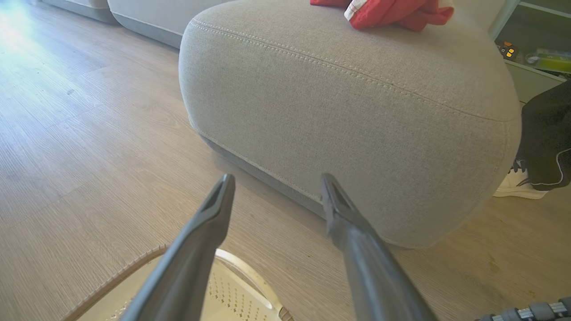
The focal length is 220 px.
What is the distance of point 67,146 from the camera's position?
57.7cm

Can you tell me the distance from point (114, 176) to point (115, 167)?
2.9 centimetres

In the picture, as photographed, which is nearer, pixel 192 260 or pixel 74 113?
pixel 192 260

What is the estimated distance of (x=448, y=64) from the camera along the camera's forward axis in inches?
10.21

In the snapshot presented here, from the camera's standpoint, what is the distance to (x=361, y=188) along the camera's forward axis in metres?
0.322

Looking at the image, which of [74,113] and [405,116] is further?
[74,113]

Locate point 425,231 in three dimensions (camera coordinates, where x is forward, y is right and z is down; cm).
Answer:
(31.7, 20.2, 10.2)

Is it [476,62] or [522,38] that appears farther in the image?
[522,38]

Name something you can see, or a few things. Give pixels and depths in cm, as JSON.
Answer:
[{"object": "grey seat", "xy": [357, 111], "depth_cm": 27.2}]

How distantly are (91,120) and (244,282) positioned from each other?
73.6 centimetres

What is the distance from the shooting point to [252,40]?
0.323 metres

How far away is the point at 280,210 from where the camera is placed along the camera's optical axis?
514mm

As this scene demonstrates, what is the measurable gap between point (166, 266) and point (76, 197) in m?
0.601

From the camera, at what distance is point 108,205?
472 millimetres

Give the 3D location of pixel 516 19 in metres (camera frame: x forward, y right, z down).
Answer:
(1.053, 1.209, -0.735)

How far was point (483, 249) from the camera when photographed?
1.646 feet

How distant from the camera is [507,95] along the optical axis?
0.249 metres

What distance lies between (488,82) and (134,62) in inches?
48.45
